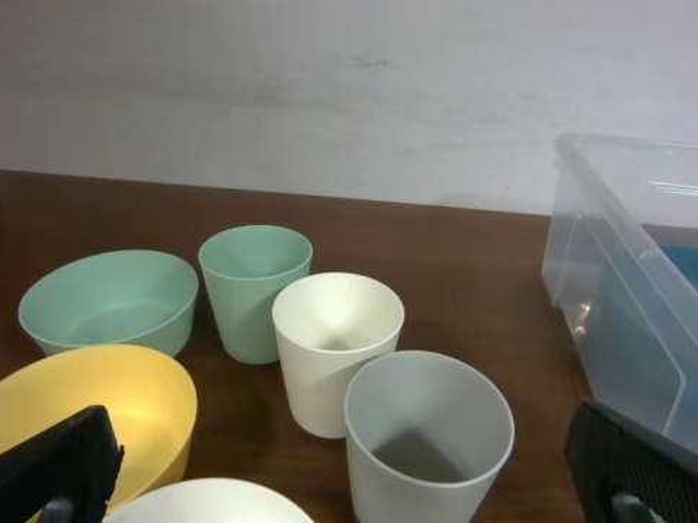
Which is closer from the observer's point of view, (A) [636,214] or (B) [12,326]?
(B) [12,326]

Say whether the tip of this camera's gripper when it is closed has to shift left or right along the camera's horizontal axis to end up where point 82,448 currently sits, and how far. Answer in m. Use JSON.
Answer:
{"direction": "left", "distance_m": 0.046}

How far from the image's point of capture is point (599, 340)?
1.054 ft

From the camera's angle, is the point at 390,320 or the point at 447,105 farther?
the point at 447,105

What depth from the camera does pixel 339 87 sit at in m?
0.563

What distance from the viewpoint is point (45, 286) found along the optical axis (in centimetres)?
34.9

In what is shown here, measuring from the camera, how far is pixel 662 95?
52.8 centimetres

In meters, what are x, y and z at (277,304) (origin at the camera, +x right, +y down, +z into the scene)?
(-0.043, 0.026, 0.282)

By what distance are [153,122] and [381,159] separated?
29.8 centimetres

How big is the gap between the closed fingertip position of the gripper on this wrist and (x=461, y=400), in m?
0.166

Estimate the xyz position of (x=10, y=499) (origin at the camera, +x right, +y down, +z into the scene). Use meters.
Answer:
(-0.048, 0.034, 0.066)

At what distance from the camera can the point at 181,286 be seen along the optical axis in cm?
38.4

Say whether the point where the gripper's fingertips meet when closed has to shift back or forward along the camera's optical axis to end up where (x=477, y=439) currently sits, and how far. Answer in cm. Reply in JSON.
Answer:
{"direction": "forward", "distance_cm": 14.0}

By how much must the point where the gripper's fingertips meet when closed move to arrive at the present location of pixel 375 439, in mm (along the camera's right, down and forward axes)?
(16, 65, 166)

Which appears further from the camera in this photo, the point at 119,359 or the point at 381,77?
the point at 381,77

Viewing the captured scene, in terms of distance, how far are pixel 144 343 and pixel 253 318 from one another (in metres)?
0.073

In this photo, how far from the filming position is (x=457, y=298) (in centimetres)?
43.9

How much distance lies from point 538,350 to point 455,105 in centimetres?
31.3

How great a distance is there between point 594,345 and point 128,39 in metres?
0.591

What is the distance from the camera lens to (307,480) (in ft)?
0.896

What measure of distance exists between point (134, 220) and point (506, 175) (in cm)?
45.3

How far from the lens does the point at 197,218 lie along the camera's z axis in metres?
0.559

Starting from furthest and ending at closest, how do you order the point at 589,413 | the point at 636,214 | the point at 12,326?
the point at 636,214, the point at 12,326, the point at 589,413

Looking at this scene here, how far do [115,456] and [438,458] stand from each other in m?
0.209

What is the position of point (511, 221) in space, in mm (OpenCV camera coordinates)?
(203, -50, 590)

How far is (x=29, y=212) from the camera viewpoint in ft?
1.811

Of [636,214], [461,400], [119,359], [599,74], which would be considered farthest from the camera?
[599,74]
